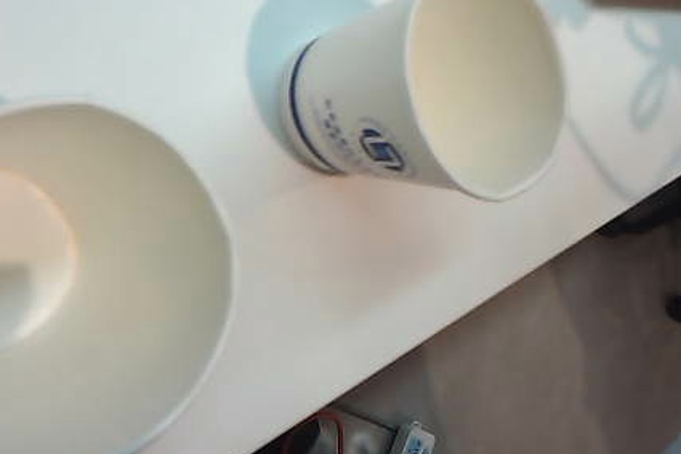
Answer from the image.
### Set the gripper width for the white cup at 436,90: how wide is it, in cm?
About 6.8 centimeters

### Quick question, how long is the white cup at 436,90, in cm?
About 9.7 centimeters

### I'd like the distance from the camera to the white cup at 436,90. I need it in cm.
About 26.9 centimeters

